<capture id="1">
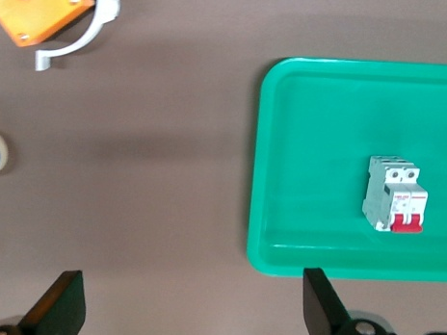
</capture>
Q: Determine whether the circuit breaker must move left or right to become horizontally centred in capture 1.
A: Left
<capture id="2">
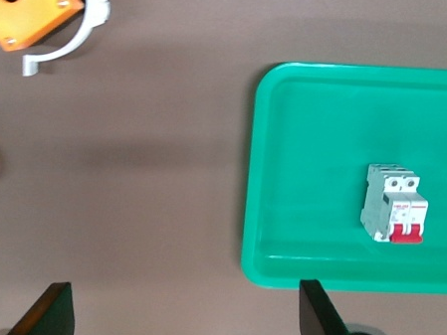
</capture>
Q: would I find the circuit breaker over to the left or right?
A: Right
